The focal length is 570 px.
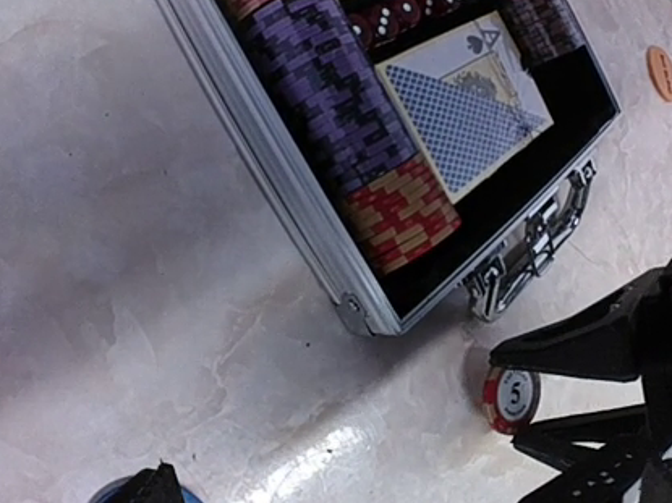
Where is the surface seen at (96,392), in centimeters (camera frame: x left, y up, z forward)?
(7.9, -4.6, 17.3)

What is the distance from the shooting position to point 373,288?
19.4cm

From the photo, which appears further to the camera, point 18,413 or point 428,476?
point 428,476

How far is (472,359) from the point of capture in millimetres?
255

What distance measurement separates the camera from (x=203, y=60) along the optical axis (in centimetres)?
19.4

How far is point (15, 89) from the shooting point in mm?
167

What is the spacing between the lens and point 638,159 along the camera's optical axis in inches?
14.09

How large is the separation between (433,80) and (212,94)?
3.57 inches

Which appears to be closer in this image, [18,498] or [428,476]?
[18,498]

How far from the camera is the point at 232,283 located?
202 millimetres

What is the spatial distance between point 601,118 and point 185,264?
0.23 m

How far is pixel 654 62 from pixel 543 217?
25.3 cm

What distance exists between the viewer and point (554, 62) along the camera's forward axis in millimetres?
270

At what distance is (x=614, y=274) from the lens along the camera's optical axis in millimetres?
324

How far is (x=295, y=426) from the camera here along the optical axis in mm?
207

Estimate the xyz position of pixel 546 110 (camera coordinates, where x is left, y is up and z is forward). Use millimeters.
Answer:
(-104, 70, 266)

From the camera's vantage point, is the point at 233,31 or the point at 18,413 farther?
the point at 233,31

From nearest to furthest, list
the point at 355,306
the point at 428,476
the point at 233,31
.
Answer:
1. the point at 233,31
2. the point at 355,306
3. the point at 428,476

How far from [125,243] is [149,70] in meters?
0.06

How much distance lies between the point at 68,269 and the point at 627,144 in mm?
346

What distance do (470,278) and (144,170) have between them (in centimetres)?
13.3

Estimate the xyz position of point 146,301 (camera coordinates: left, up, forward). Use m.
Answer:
(0.064, -0.017, 0.186)

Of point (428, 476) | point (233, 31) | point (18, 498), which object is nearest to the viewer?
point (18, 498)
